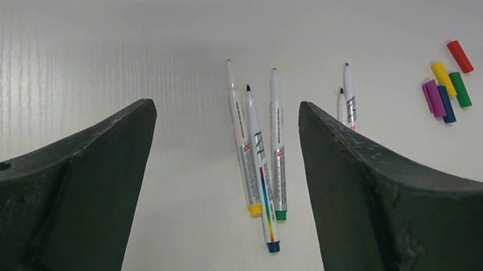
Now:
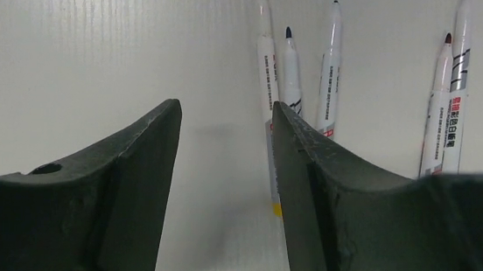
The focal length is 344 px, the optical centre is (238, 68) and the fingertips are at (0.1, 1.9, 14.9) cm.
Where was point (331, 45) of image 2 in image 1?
[275, 96]
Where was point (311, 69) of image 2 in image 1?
[263, 112]
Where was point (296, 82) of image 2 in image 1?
[256, 120]
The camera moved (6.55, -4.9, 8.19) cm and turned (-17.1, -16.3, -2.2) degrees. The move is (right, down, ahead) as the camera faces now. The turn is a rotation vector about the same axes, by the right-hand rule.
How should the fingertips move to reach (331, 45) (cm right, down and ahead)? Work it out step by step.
Same point in image 1: (275, 96)
Lens distortion: small
With the camera's turn undone = (275, 96) rotated by (17.1, 16.3, 2.2) degrees = (384, -7)
Shift in x = 384 - 331 = 53 px
Pixels from centre = 384 - 238 = 146 px
Depth = (focal length · move right - pixels from centre · move ahead) / shift = (344 · 6.55 - 146 · 8.19) / 53 = (2253.2 - 1195.74) / 53 = 1057.46 / 53 = 20.0 cm
Right of the camera = (x - centre x) · depth / focal length = (331 - 238) · 20.0 / 344 = 5.4 cm
Down from the camera = (y - centre y) · depth / focal length = (45 - 68) · 20.0 / 344 = -1.3 cm
Offset = (right, down, depth) - fingertips = (5.4, -1.3, 20.0) - (0.1, 1.9, 14.9) = (5.3, -3.2, 5.1) cm
If I closed now, would that point be between the fingertips? no
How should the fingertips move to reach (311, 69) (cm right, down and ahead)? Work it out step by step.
Same point in image 1: (263, 112)
Lens distortion: small
With the camera's turn undone = (263, 112) rotated by (17.1, 16.3, 2.2) degrees = (368, 10)
Shift in y = 10 - 69 = -59 px
Pixels from centre = 10 - 68 = -58 px
Depth = (focal length · move down - pixels from centre · move ahead) / shift = (344 · (-4.9) - (-58) · 8.19) / (-59) = (-1685.6 - (-475.02)) / (-59) = -1210.58 / (-59) = 20.5 cm
Right of the camera = (x - centre x) · depth / focal length = (311 - 238) · 20.5 / 344 = 4.4 cm
Down from the camera = (y - centre y) · depth / focal length = (69 - 68) · 20.5 / 344 = 0.1 cm
Offset = (right, down, depth) - fingertips = (4.4, 0.1, 20.5) - (0.1, 1.9, 14.9) = (4.3, -1.8, 5.6) cm
If I closed now, would that point be between the fingertips? no
